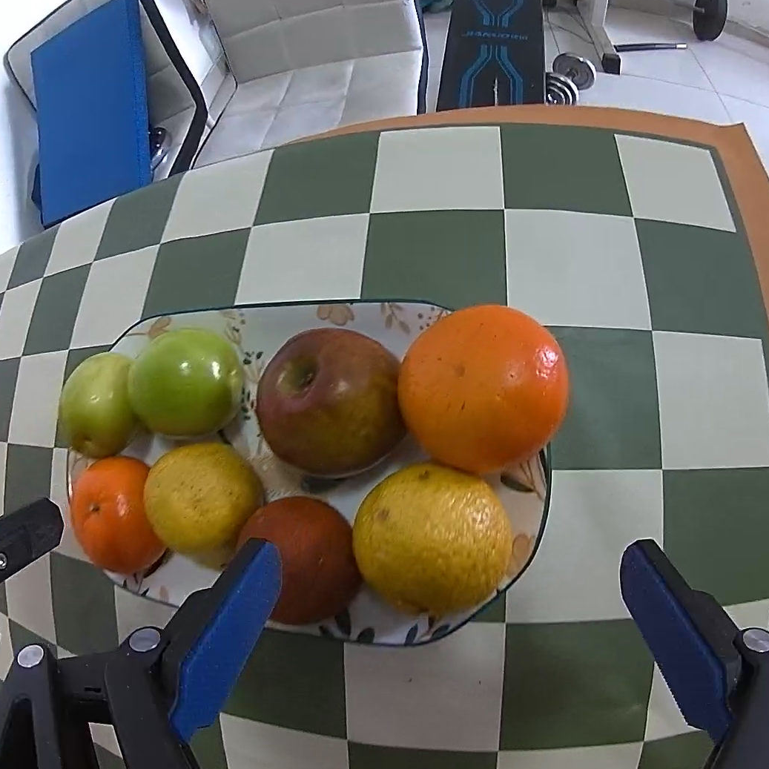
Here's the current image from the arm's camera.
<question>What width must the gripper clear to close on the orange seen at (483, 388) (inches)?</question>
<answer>Just about 2.5 in.</answer>
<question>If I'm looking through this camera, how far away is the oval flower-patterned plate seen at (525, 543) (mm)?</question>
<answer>It's 187 mm away.</answer>
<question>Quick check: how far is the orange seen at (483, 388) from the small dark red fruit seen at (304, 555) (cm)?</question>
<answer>Somewhere around 9.3 cm.</answer>
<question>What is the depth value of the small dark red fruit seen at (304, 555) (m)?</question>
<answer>Depth: 0.164 m.</answer>
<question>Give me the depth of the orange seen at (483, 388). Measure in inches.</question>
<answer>Maybe 6.2 in.</answer>
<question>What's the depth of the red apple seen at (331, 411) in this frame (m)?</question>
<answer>The camera is 0.167 m from the red apple seen at (331, 411).</answer>
